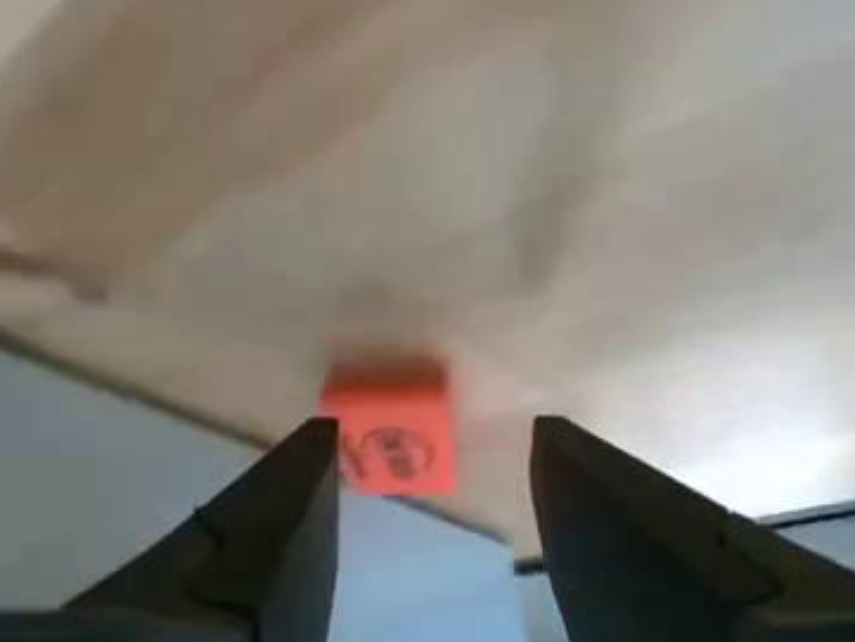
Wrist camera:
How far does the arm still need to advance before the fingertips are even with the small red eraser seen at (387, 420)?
8 mm

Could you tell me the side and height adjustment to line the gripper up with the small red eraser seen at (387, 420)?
left 7 mm and up 1 mm

